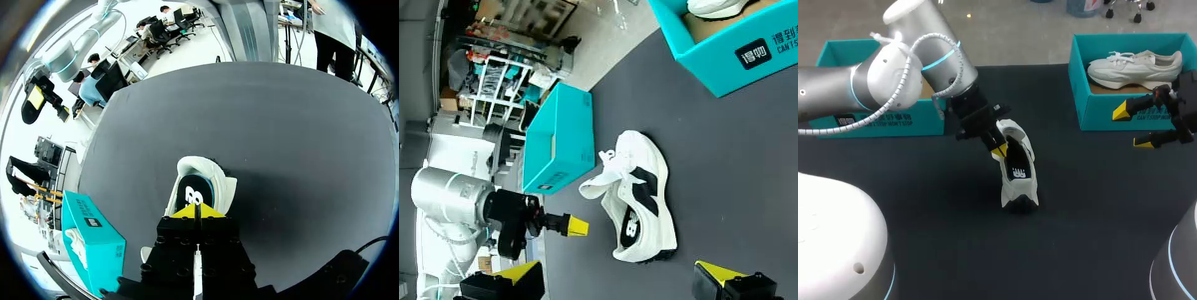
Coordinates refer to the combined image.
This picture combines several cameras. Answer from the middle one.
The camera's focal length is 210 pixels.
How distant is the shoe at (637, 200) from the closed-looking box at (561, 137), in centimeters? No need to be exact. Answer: around 34 cm
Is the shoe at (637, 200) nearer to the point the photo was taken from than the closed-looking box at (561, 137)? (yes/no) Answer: yes
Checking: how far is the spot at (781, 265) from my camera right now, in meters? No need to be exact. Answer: around 0.18 m
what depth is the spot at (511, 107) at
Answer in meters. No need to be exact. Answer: around 4.24 m
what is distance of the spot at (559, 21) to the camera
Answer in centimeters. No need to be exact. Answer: around 461 cm
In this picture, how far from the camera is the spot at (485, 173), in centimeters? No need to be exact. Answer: around 416 cm
